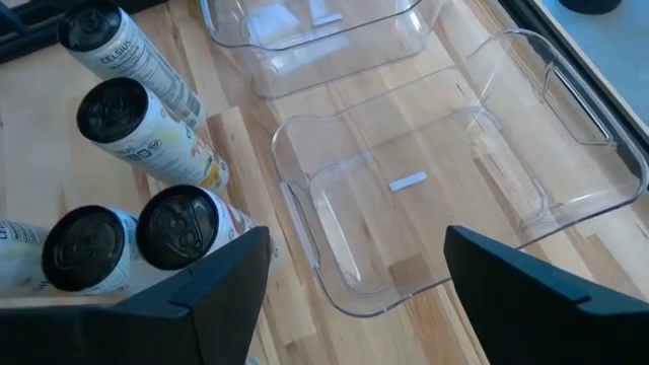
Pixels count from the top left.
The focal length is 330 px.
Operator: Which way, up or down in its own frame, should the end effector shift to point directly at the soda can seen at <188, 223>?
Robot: In the gripper frame, pointing straight at the soda can seen at <188, 223> requires the gripper to move down.
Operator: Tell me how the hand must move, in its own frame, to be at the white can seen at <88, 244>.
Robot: To get to the white can seen at <88, 244>: 16.4 centimeters left, 5.4 centimeters down and 8.4 centimeters forward.
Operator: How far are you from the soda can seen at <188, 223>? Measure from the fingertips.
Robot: Something like 13.9 centimeters.
